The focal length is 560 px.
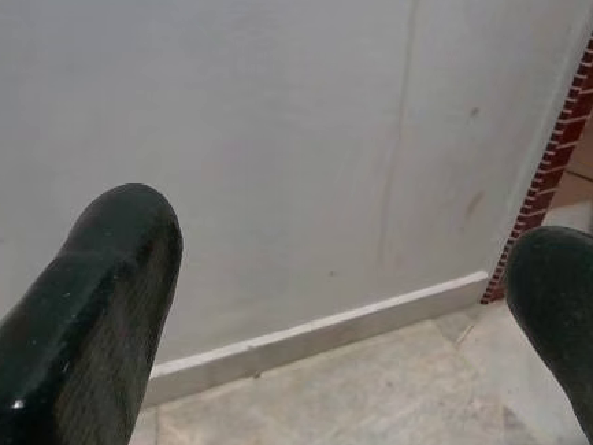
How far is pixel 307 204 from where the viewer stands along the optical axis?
79.2 cm

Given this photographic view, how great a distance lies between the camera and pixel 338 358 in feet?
3.30

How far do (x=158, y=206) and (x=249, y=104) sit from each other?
1.867 ft

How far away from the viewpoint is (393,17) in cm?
65.9

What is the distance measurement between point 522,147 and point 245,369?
59.5 cm

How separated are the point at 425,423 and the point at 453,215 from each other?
0.35 m

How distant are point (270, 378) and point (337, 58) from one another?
56.4 centimetres

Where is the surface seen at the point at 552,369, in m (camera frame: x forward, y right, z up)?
(0.092, 0.043, -0.025)

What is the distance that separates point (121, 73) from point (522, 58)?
0.56m

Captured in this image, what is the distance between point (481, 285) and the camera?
1.10 metres

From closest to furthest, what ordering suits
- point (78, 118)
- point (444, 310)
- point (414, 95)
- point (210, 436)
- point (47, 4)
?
point (47, 4), point (78, 118), point (414, 95), point (210, 436), point (444, 310)

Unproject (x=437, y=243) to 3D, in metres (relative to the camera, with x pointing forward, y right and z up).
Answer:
(0.975, 0.249, -0.038)

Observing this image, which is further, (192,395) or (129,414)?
(192,395)

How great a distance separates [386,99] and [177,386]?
55.5 cm

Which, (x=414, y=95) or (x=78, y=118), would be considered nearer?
(x=78, y=118)

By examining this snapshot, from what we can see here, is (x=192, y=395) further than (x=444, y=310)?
No

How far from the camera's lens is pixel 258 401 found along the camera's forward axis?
934mm

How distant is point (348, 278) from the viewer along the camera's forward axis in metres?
0.93

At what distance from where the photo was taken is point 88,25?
1.722 feet

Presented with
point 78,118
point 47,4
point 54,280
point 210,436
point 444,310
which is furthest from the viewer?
point 444,310

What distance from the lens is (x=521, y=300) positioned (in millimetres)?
101

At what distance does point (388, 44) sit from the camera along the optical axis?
68.0cm

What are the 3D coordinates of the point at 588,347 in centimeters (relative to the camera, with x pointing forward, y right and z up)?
(8.0, 4.3, -1.8)
